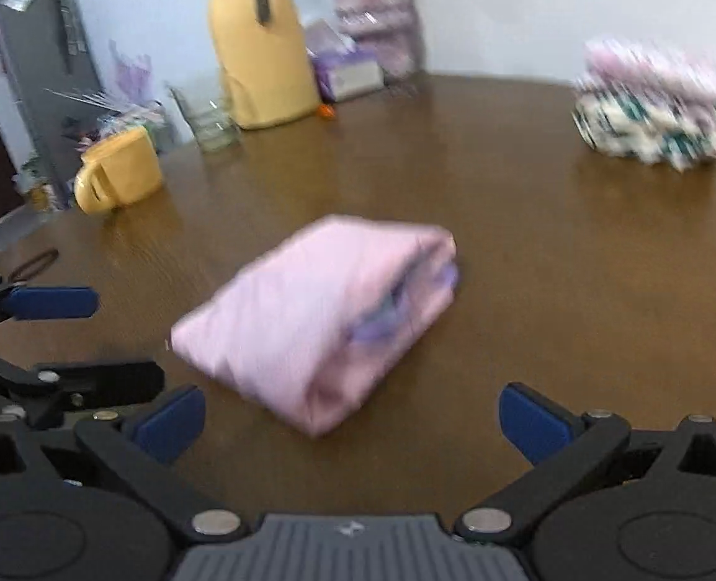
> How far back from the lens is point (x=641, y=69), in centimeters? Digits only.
30.8
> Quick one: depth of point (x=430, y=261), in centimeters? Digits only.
25.5
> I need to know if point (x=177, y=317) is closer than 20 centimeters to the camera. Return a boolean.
False
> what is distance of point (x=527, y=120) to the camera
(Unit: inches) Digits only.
19.0
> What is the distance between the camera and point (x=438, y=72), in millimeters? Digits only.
733
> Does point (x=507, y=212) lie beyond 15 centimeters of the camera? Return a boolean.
True
